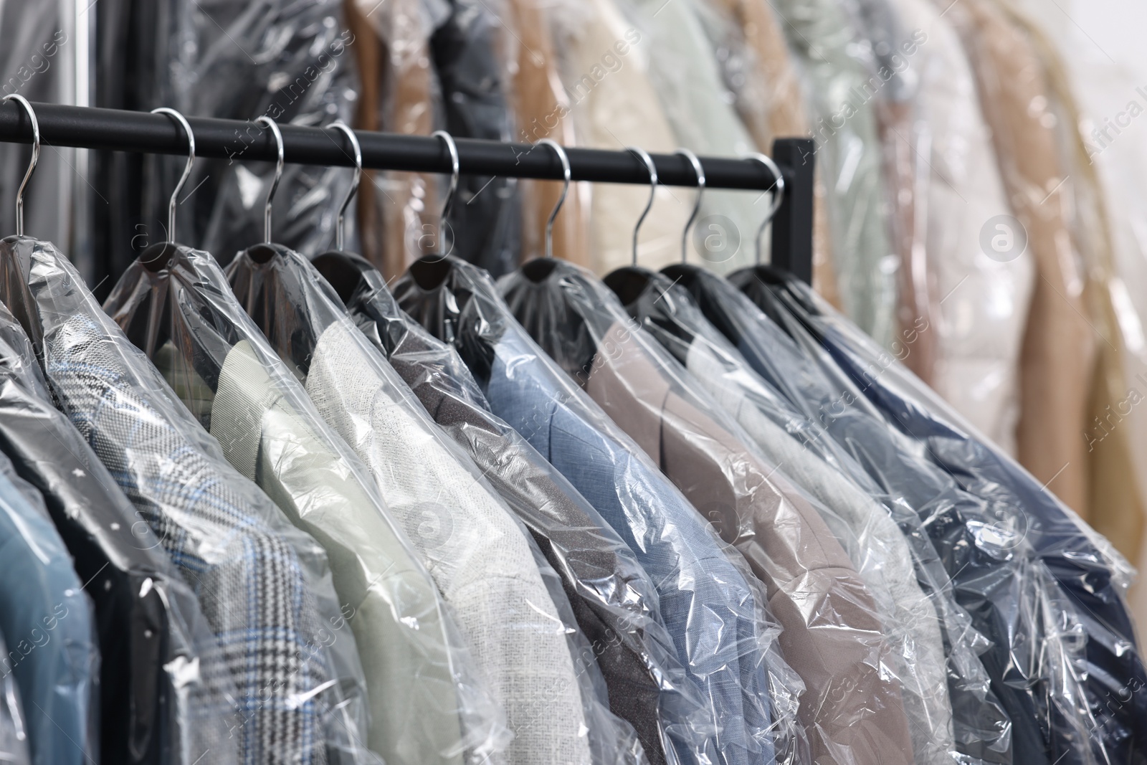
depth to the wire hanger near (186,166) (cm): 106
